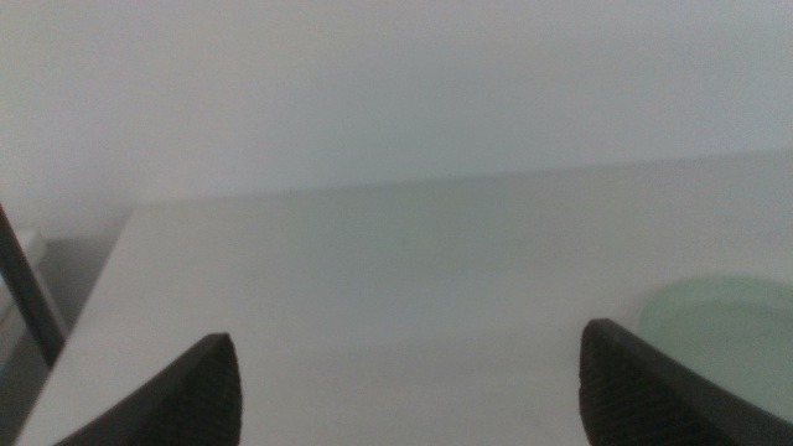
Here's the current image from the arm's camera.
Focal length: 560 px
Can you see if the dark bar at x=45, y=328 is left of the fingertips?
a) Yes
b) No
Answer: a
How far must the end effector move forward until its tips are level with the dark bar at x=45, y=328?
a) 0.55 m
b) 0.30 m
Answer: b
